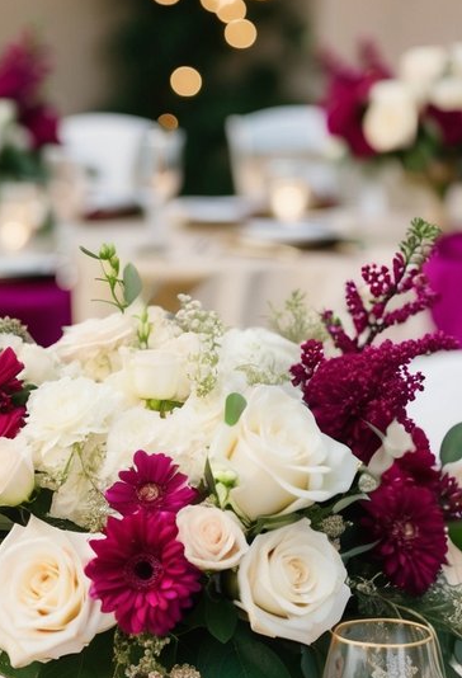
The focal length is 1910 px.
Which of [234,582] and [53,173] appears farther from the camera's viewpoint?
[53,173]

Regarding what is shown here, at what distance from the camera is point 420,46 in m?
7.75

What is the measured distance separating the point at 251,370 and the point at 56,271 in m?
2.34

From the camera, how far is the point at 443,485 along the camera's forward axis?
57.8 inches

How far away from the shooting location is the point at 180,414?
4.59 ft

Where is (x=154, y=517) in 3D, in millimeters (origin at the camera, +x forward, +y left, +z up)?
(1321, 53, -124)

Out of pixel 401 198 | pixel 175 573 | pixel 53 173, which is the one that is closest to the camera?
pixel 175 573

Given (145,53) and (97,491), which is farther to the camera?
(145,53)

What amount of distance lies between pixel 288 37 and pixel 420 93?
11.4 ft

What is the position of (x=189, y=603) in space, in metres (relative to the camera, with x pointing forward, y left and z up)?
(1.33, 0.03, -0.18)

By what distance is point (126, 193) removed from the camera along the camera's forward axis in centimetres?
520

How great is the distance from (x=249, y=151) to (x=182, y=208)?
427mm

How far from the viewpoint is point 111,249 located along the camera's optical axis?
1.47 m

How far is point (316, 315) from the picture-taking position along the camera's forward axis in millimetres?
1712

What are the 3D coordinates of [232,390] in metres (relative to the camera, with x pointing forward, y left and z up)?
(1.42, 0.00, -0.04)

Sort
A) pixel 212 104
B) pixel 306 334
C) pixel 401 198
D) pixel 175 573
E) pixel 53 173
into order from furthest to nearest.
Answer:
pixel 212 104 > pixel 401 198 > pixel 53 173 > pixel 306 334 > pixel 175 573

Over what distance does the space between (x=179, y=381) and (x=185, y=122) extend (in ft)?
19.8

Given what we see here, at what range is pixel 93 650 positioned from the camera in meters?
1.38

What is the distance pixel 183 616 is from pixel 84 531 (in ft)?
0.35

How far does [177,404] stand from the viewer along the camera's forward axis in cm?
145

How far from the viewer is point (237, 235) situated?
439cm

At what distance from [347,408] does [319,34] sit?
20.9 ft

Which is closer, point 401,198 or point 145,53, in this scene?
point 401,198
